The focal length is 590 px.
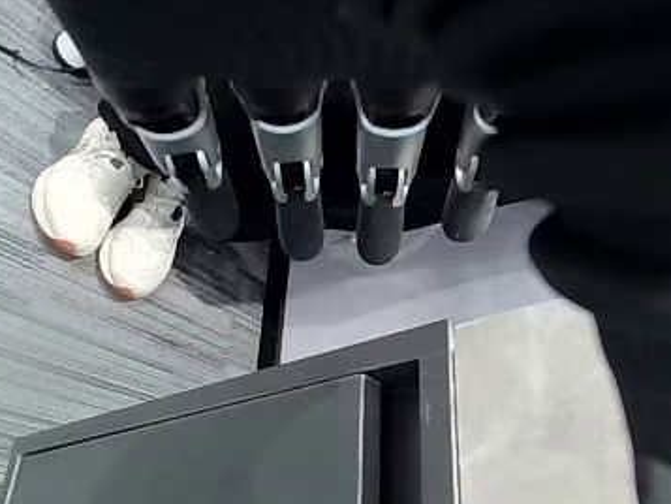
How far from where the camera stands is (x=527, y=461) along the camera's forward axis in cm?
22.2

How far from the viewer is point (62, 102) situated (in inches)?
31.70

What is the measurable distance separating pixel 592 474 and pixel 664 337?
0.169 metres

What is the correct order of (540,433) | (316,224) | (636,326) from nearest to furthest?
(636,326)
(316,224)
(540,433)

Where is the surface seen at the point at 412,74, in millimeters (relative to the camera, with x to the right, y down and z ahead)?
(9, -21, 73)

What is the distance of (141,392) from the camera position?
770mm

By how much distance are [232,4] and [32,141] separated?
2.574 feet

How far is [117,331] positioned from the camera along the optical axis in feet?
2.520

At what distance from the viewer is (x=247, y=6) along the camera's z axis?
6.7 cm

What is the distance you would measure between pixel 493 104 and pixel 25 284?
0.734 m

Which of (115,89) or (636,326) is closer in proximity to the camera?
(636,326)

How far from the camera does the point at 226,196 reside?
157 millimetres

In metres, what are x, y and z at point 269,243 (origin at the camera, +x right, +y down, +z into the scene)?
(-0.121, -0.014, 1.060)

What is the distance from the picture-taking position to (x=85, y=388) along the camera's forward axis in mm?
712

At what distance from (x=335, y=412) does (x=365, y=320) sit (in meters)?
0.571

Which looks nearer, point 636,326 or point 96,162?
point 636,326

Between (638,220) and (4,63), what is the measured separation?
0.849 meters

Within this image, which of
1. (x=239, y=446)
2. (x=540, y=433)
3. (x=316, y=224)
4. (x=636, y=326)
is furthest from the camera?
(x=239, y=446)

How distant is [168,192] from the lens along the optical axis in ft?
2.595

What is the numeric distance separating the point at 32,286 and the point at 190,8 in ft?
2.369

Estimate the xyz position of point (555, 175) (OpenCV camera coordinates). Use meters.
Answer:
(0.023, -0.008, 0.064)

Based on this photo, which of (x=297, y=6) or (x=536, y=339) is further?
(x=536, y=339)

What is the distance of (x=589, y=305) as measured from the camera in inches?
2.75
